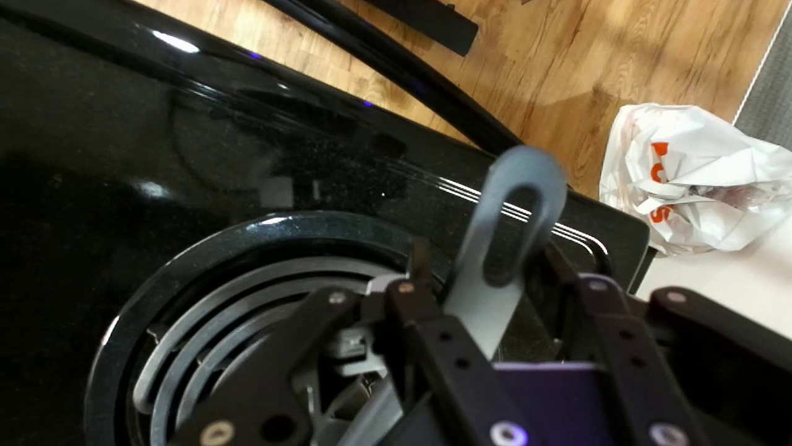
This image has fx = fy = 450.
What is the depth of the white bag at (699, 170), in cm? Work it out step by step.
Real size ≈ 34.0 cm
Edge pixels: (662, 251), (723, 121)
Size in the image = √((723 - 662)² + (251 - 121)²) = 144 px
Depth = focal length · real size / size in the image = 450 · 34.0 / 144 = 106.2 cm
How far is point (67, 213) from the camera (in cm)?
21.6
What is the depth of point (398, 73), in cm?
31.0
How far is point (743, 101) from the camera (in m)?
1.433
